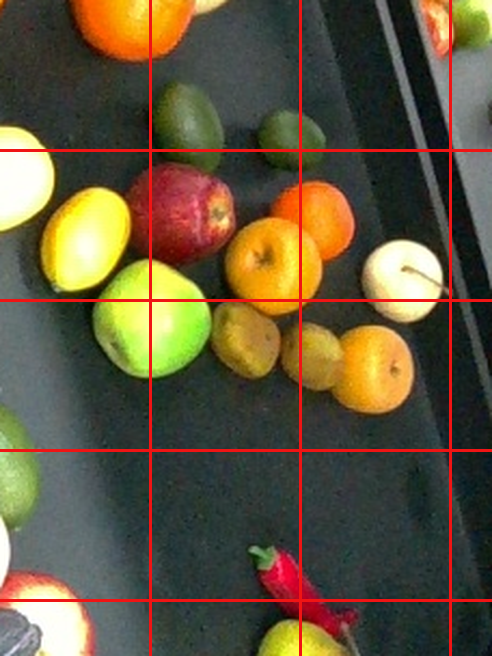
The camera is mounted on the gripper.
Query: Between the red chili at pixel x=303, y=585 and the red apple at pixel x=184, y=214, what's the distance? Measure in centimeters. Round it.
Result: Approx. 34 cm.
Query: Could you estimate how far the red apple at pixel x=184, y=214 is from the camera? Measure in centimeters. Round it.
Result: Approx. 64 cm.
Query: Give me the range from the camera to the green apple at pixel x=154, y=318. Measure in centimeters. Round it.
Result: Approx. 61 cm.
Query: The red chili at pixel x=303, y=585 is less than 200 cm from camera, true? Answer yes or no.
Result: Yes.
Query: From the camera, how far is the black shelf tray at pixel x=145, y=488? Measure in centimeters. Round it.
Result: Approx. 67 cm.
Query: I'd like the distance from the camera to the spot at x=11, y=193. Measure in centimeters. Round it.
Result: Approx. 54 cm.
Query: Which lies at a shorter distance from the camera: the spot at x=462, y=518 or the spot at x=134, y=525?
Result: The spot at x=134, y=525.
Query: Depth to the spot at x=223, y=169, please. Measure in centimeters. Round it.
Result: Approx. 80 cm.
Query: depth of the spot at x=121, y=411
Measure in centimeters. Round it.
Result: Approx. 66 cm.
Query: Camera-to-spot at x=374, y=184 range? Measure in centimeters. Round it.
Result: Approx. 101 cm.
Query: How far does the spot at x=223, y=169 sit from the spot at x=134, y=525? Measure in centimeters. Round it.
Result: Approx. 33 cm.
